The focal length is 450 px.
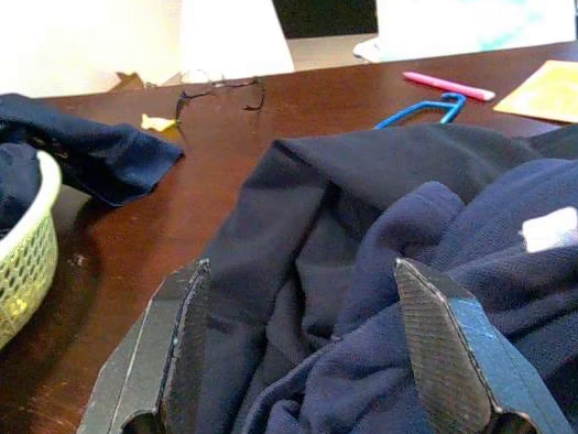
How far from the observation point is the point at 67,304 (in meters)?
0.39

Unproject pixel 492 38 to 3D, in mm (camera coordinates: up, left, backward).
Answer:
(299, -338, -768)

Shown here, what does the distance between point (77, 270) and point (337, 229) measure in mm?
276

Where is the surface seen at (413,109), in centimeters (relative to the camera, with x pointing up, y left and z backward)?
(12.2, -14.0, -51.9)

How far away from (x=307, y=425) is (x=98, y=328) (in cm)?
22.6

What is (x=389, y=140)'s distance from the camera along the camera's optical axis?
0.989ft

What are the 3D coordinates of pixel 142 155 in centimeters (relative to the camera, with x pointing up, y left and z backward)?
(7.3, 17.5, -52.4)

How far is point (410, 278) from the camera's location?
10.7 centimetres

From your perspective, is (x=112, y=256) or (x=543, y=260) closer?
(x=543, y=260)

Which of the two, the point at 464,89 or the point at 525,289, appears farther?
the point at 464,89

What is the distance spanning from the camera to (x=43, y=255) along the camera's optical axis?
0.36 m

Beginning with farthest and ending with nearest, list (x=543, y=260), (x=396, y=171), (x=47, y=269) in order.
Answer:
(x=47, y=269)
(x=396, y=171)
(x=543, y=260)

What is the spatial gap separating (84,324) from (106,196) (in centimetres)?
17.7

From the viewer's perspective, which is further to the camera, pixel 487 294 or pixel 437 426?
pixel 487 294

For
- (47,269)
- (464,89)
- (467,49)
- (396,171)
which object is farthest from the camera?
(467,49)

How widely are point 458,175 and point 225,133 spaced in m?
0.38

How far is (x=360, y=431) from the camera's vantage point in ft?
0.61

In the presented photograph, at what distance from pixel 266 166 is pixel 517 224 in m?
0.16

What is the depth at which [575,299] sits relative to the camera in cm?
16.6

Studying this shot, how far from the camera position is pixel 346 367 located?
8.03 inches

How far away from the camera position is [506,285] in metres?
0.18

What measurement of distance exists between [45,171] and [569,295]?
0.40 meters

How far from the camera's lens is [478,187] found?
25.2cm
